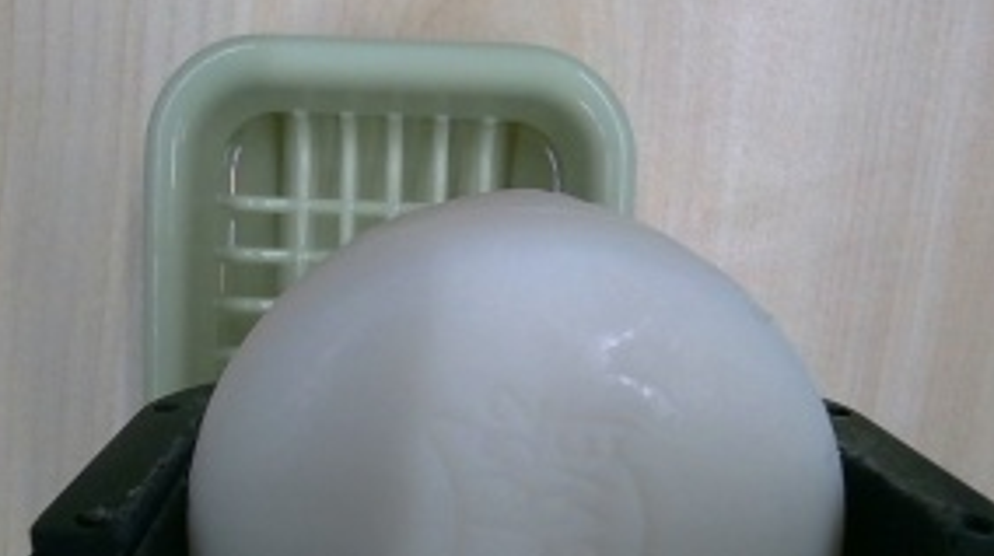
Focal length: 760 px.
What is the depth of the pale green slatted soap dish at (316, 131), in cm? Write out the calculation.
Actual span ~ 8.1 cm
Opposite edges: (148, 238), (580, 64)
Span in pixels = sqrt((580 - 148)**2 + (238 - 64)**2) = 466 px
Distance from the camera = focal length * actual span / span in pixels = 760 * 8.1 / 466 = 13.2 cm
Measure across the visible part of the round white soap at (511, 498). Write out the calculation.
Actual span ~ 6.3 cm
Opposite edges: (194, 498), (841, 498)
Span in pixels = 841 - 194 = 647 px
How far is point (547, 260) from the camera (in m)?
0.067
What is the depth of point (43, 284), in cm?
16.3
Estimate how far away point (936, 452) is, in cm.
16.8
